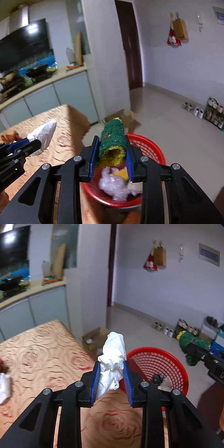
The red basket at 176,362 — depth?
1: 18.0 inches 2: 11.2 inches
2
ok so the surface at 48,270 and the white crumpled wrapper at 113,360, which one is further away from the camera in this shot
1: the white crumpled wrapper at 113,360 2: the surface at 48,270
2
As seen in the photo, which lies farther from the camera: the surface at 90,419 or the surface at 36,289?
1: the surface at 90,419 2: the surface at 36,289
2
Which of the surface at 195,354 and the surface at 136,328 is at the front, depth-wise?
1: the surface at 136,328 2: the surface at 195,354
2
At what distance from the camera does the surface at 149,316 appear?
1: 77.4 inches 2: 54.5 inches
1
How far away from the viewer does the surface at 187,283 sit?
1: 12.6 inches 2: 6.5 inches 3: 47.4 inches 4: 24.5 inches
3
